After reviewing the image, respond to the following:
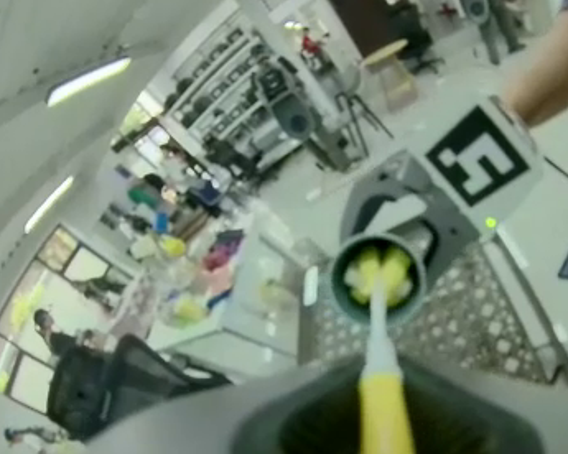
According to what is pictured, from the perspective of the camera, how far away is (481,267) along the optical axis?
400 mm

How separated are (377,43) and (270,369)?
17.580ft

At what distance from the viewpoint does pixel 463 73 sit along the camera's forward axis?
1.962 metres

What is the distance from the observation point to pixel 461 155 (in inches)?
4.51

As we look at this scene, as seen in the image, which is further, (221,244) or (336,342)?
(221,244)

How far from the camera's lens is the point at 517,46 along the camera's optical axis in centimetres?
144.1

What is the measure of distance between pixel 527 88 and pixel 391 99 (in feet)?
9.770

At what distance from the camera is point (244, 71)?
3.104m

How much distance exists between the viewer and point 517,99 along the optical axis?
5.15 inches

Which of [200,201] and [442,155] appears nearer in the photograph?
[442,155]

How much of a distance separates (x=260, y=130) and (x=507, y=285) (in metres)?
3.659

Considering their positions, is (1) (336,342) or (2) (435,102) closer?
(1) (336,342)

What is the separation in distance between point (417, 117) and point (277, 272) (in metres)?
1.912

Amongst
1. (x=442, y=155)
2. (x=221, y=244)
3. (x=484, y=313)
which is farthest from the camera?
(x=221, y=244)

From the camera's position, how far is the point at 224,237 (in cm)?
112.1

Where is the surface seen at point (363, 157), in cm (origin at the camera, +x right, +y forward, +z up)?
(72.7, 224.9, 68.6)

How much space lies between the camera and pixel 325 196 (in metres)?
2.292

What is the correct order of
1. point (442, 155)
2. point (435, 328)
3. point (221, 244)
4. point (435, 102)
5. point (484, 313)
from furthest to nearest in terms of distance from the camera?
1. point (435, 102)
2. point (221, 244)
3. point (435, 328)
4. point (484, 313)
5. point (442, 155)

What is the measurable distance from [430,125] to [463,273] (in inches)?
17.86

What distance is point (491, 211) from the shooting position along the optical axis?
114 millimetres

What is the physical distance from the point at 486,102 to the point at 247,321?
37.72 inches

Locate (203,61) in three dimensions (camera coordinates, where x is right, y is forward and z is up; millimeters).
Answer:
(-1235, 3197, 2215)

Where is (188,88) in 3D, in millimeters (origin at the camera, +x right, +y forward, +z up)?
(-1492, 3504, 1977)
